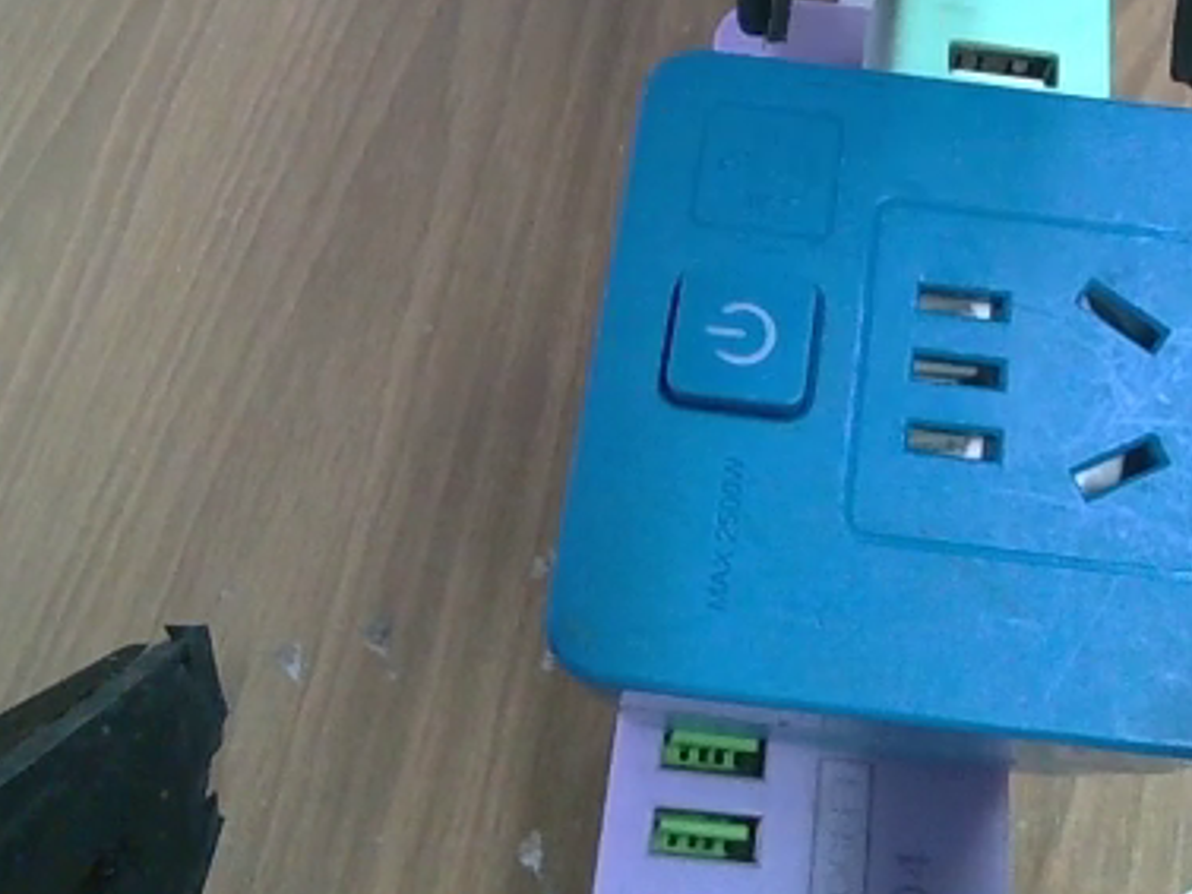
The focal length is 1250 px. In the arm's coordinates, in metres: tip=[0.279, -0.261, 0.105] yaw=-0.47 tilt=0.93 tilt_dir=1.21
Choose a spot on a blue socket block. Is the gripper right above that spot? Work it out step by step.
Blue socket block: pixel (918, 481)
Going straight down, the gripper lands at: (794, 719)
Gap right in the image ≈ 0.011 m
Gap up in the image ≈ 0.019 m
Image right, in the arm's axes = (cos(yaw), sin(yaw)) = (cos(-0.47), sin(-0.47)) = (0.892, -0.453)
Image up, in the arm's axes = (-sin(yaw), cos(yaw)) = (0.453, 0.892)
Move = gap right × image right + gap up × image up = 0.011 × (0.892, -0.453) + 0.019 × (0.453, 0.892) = (0.018, 0.012) m
Target = tip + move = (0.279, -0.261) + (0.018, 0.012) = (0.297, -0.249) m
Distance to move = √(0.018² + 0.012²) = 0.022 m
Lined up (within 0.02 m)? 0.022 ≥ 0.02, so no
